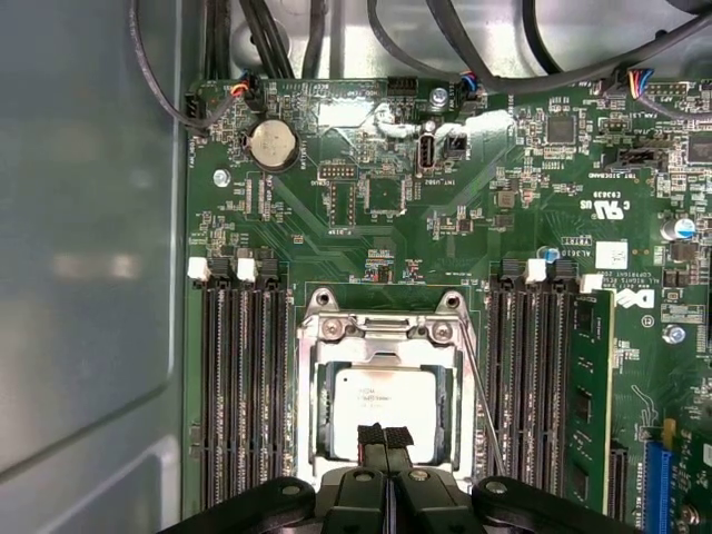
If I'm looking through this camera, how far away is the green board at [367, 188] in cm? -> ~19.0 centimetres.
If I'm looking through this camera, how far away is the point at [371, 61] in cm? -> ~20.4 centimetres.
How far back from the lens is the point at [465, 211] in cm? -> ~18.8 centimetres.
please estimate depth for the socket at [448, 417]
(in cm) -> ~18.6 centimetres.
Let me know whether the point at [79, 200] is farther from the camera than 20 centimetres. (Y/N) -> N.
